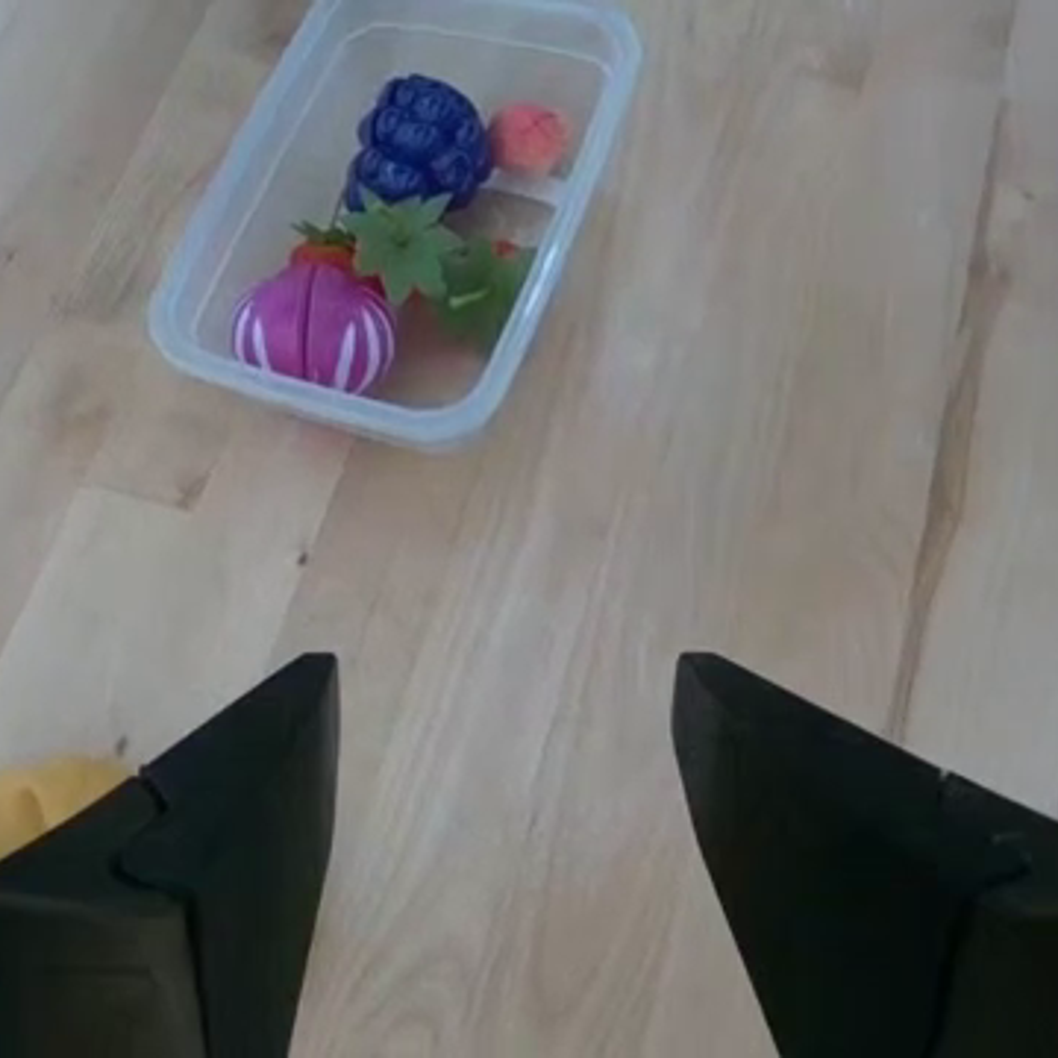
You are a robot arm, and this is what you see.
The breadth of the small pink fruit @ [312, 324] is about 5.1 centimetres.
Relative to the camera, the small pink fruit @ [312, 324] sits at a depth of 29.8 centimetres.
